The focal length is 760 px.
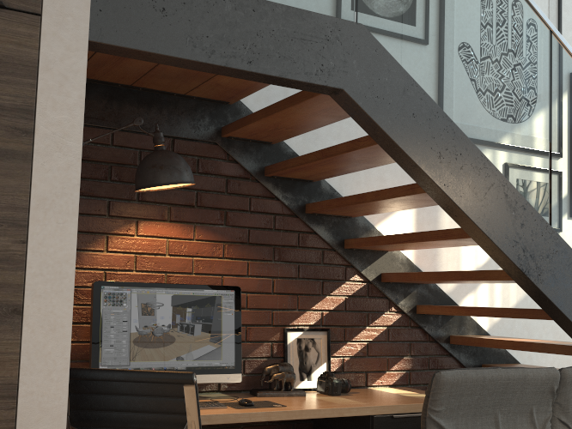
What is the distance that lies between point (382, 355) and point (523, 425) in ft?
4.42

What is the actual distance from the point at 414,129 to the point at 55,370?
5.28ft

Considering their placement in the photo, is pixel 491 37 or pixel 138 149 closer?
pixel 491 37

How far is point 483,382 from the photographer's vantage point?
282 centimetres

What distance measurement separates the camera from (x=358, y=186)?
426cm

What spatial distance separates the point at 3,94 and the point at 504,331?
11.5 ft

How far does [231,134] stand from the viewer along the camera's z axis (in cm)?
381

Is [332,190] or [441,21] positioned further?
[332,190]

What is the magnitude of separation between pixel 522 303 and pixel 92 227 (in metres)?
2.74

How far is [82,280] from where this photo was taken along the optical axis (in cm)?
351

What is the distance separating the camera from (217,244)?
3836 millimetres

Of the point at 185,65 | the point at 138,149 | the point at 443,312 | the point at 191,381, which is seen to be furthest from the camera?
the point at 443,312

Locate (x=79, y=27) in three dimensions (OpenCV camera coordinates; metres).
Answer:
(-0.59, -0.54, 2.22)

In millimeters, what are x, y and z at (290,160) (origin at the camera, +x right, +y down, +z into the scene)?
(24, -266, 3732)

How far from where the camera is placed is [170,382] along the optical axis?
2.35 metres

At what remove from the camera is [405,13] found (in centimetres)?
304

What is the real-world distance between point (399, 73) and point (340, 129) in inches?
51.1

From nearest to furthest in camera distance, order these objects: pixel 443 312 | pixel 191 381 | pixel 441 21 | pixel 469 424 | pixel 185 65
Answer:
pixel 191 381
pixel 185 65
pixel 469 424
pixel 441 21
pixel 443 312

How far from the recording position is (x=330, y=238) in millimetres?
4136

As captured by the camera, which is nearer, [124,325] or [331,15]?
[331,15]

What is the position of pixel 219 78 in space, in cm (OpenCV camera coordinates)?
(-30, -61, 347)

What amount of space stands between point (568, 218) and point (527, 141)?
1.34 ft

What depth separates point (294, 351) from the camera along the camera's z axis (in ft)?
13.0
